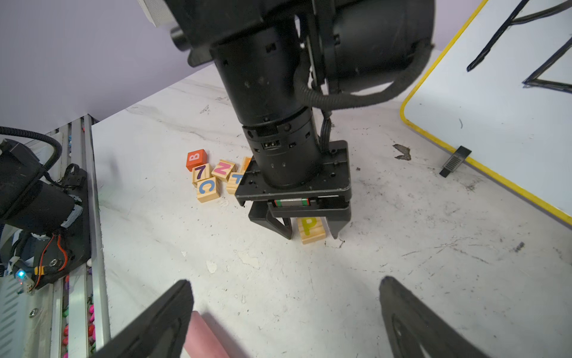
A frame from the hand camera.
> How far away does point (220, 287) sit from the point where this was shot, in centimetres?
In this image, the depth of point (220, 287) is roughly 23.9 centimeters.
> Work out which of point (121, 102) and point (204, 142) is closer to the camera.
Depth-wise, of point (121, 102) and point (204, 142), the nearer is point (204, 142).
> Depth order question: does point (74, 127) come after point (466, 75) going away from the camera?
Yes.
